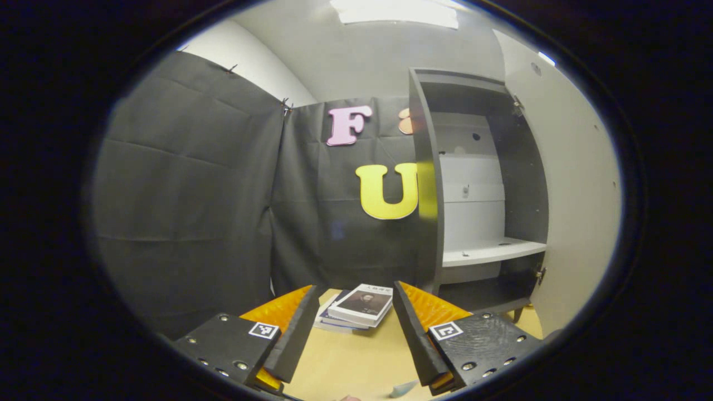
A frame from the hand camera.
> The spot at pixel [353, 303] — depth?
Around 6.0 inches.
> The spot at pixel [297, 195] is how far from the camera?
Around 11.2 inches.
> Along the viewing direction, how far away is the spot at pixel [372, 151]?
Around 11.2 inches.
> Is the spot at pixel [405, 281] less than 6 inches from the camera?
No.
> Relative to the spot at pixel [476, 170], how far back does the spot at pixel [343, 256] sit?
Around 3.5 inches.
